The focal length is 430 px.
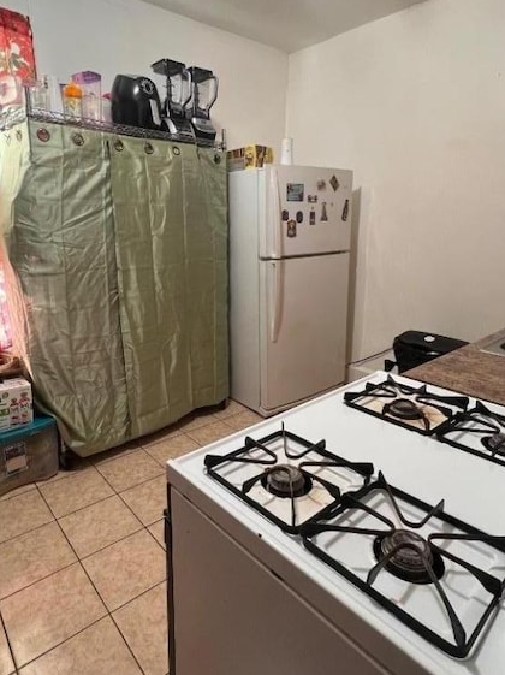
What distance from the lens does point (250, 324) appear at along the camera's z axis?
258 centimetres

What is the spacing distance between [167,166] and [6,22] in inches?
35.5

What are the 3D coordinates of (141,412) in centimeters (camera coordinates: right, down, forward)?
(-59, 39, 225)

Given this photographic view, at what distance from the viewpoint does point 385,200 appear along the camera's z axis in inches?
107

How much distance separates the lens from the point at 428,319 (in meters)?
2.66

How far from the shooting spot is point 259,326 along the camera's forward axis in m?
2.52

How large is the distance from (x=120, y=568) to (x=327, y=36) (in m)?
3.15

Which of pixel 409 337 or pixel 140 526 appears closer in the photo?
pixel 140 526

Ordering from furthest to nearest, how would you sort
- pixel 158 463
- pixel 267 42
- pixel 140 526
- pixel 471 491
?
pixel 267 42 > pixel 158 463 > pixel 140 526 > pixel 471 491

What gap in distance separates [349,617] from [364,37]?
9.91ft

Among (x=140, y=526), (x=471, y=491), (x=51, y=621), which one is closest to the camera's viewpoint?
(x=471, y=491)

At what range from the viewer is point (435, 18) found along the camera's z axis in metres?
2.29

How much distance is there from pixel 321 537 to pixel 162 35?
8.85 ft

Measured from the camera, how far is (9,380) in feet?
6.24

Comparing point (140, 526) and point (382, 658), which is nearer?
point (382, 658)

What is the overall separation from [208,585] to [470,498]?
43cm

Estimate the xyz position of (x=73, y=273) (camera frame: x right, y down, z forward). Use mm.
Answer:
(-804, -288, 1871)

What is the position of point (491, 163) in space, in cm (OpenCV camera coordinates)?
(122, -90, 226)

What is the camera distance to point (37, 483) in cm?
200

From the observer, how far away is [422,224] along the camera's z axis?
102 inches

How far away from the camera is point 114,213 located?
194 centimetres

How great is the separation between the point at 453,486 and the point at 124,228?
1.75m

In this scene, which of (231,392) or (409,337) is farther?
(231,392)
